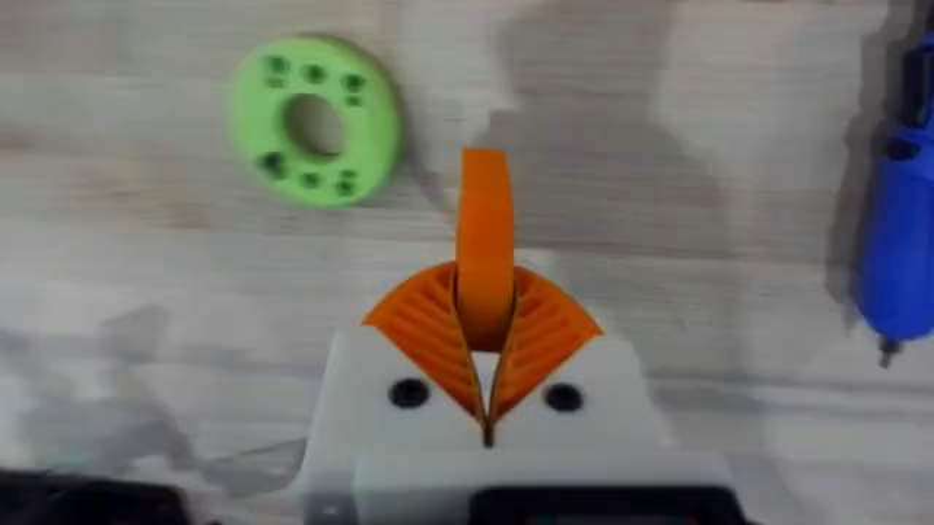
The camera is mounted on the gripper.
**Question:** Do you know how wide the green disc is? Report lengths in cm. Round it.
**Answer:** 9 centimetres

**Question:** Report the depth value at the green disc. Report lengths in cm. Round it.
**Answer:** 27 centimetres, roughly.

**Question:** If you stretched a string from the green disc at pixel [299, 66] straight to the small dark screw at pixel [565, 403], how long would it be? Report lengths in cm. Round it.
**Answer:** Roughly 22 centimetres in a straight line.

